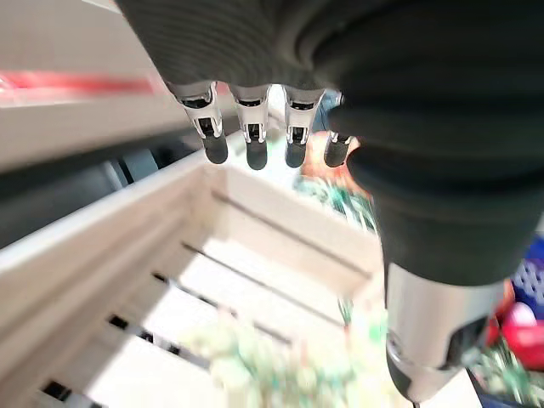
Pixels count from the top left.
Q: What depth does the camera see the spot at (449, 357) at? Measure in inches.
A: Somewhere near 3.0 in.
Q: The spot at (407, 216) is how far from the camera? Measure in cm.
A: Roughly 6.1 cm.
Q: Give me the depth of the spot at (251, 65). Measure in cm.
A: 7.2 cm, roughly.
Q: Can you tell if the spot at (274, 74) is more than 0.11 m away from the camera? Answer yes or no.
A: no
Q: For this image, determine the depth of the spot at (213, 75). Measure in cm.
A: 7.9 cm, roughly.
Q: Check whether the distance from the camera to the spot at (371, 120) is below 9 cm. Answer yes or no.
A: yes
